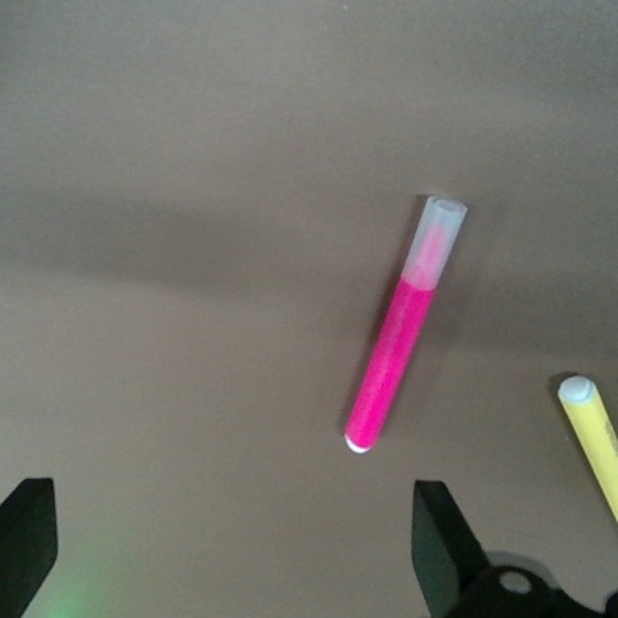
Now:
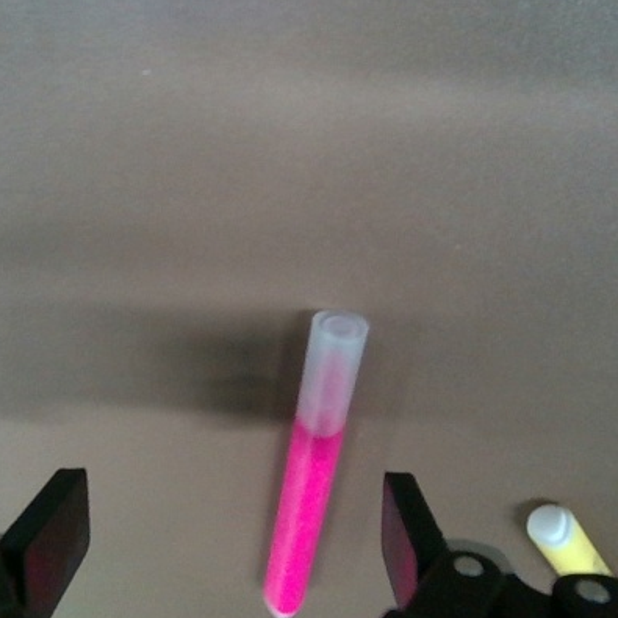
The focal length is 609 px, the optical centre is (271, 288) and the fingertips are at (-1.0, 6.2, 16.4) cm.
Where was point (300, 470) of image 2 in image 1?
[398, 318]
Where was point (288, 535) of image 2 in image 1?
[378, 376]
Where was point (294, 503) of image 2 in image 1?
[388, 347]
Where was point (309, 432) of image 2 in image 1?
[410, 286]
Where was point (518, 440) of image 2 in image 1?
[562, 317]
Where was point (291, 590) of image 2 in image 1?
[370, 427]
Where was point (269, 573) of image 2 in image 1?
[355, 410]
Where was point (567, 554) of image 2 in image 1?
[585, 410]
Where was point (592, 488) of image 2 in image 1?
[614, 367]
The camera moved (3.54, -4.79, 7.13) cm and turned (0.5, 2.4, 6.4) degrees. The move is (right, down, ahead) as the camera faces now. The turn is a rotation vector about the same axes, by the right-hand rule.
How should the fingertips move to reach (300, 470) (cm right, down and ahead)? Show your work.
Match in image 1: (398, 318)
Lens distortion: small
With the camera's turn undone = (398, 318) rotated by (-0.5, -2.4, -6.4) degrees = (375, 310)
Disparity in y = 310 − 470 = -160 px
Pixels from centre = 310 − 288 = 22 px
Depth = (focal length × move down − pixels from centre × move ahead) ÷ disparity = (609 × (-4.79) − 22 × 7.13) ÷ (-160) = (-2917.11 − 156.86) ÷ (-160) = -3073.97 ÷ (-160) = 19.2 cm
Right of the camera = (x − centre x) × depth ÷ focal length = (300 − 271) × 19.2 ÷ 609 = 0.9 cm
Down from the camera = (y − centre y) × depth ÷ focal length = (470 − 288) × 19.2 ÷ 609 = 5.7 cm
Offset = (right, down, depth) − fingertips = (0.9, 5.7, 19.2) − (-1.0, 6.2, 16.4) = (1.9, -0.5, 2.8) cm
Between the fingers? no
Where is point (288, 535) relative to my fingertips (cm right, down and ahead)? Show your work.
Match in image 1: (378, 376)
Lens distortion: small
With the camera's turn undone = (378, 376) rotated by (-0.5, -2.4, -6.4) degrees = (361, 370)
Disparity in y = 370 − 535 = -165 px
Pixels from centre = 370 − 288 = 82 px
Depth = (focal length × move down − pixels from centre × move ahead) ÷ disparity = (609 × (-4.79) − 82 × 7.13) ÷ (-165) = (-2917.11 − 584.66) ÷ (-165) = -3501.77 ÷ (-165) = 21.2 cm
Right of the camera = (x − centre x) × depth ÷ focal length = (288 − 271) × 21.2 ÷ 609 = 0.6 cm
Down from the camera = (y − centre y) × depth ÷ focal length = (535 − 288) × 21.2 ÷ 609 = 8.6 cm
Offset = (right, down, depth) − fingertips = (0.6, 8.6, 21.2) − (-1.0, 6.2, 16.4) = (1.6, 2.4, 4.8) cm
Between the fingers? no
